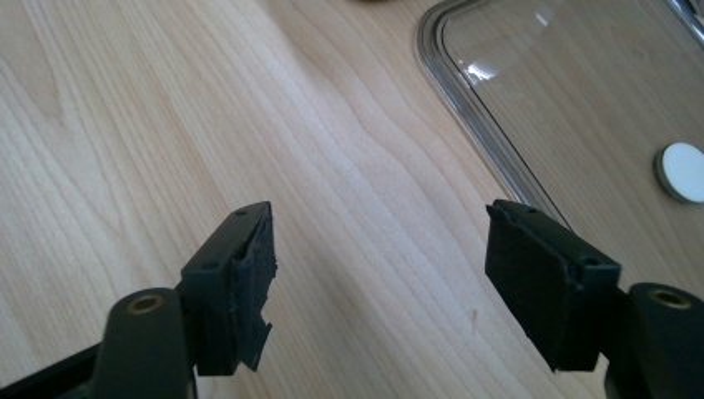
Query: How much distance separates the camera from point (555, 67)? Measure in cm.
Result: 20.6 centimeters
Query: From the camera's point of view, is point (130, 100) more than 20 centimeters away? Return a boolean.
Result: false
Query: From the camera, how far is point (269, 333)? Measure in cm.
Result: 13.6 centimeters
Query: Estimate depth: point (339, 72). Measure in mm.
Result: 173 millimeters
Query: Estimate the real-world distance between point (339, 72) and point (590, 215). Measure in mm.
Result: 147 millimeters
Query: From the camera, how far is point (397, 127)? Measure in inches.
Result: 6.8 inches
